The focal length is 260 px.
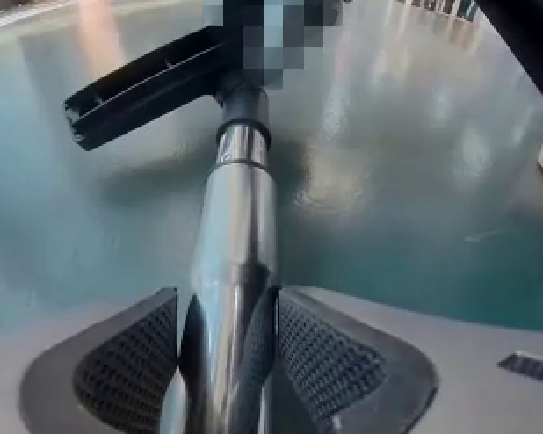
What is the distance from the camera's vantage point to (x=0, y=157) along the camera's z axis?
0.176 m

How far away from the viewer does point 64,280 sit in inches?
5.24

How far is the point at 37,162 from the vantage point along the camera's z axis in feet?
0.596

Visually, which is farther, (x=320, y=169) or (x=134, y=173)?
(x=320, y=169)

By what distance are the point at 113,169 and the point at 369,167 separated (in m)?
0.230

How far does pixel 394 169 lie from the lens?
0.812 ft

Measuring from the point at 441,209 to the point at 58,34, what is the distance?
0.824 metres

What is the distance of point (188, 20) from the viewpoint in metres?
0.549

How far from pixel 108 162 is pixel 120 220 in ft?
0.222

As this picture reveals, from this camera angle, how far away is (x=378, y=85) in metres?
0.383

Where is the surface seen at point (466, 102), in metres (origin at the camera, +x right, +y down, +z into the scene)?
(0.353, -0.182, 0.397)

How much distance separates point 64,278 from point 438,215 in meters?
0.280

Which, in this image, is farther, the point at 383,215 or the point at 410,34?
the point at 410,34

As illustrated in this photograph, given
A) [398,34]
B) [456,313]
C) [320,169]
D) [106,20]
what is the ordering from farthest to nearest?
[398,34]
[106,20]
[320,169]
[456,313]

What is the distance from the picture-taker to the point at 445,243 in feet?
0.648

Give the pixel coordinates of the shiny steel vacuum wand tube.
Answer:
(236, 241)

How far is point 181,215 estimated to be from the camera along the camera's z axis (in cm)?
17.9

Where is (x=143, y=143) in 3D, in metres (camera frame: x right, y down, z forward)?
(-0.118, -0.066, 0.219)
